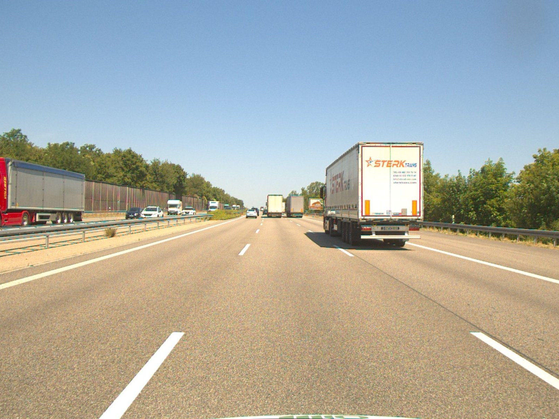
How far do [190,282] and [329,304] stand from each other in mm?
3649

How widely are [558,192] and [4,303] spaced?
32407 mm

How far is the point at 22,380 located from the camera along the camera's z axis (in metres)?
5.01

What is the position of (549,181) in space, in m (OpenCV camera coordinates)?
(16.37, -1.62, 33.74)

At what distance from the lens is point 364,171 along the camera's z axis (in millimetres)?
20870

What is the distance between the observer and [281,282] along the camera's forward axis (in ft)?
38.8

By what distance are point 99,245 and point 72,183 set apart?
23923mm

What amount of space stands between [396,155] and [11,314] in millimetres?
15587

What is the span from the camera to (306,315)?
8.12 metres

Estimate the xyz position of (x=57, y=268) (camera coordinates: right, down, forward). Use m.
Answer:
(-5.51, 1.39, 14.12)

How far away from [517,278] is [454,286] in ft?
7.86

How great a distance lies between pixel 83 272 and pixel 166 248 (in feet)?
26.5

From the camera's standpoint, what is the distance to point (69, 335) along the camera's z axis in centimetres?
676

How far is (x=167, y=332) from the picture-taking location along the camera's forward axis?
6979 millimetres

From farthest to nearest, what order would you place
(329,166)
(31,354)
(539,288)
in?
(329,166), (539,288), (31,354)

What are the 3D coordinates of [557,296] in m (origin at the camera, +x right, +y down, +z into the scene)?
(5.06, 1.51, 10.15)

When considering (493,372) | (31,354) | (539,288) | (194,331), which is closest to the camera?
(493,372)

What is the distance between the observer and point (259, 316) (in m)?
8.01

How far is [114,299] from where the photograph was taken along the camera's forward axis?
373 inches

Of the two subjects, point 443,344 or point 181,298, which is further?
point 181,298

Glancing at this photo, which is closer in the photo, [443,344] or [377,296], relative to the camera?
[443,344]

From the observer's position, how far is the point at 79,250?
65.3ft

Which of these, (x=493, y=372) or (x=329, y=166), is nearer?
(x=493, y=372)
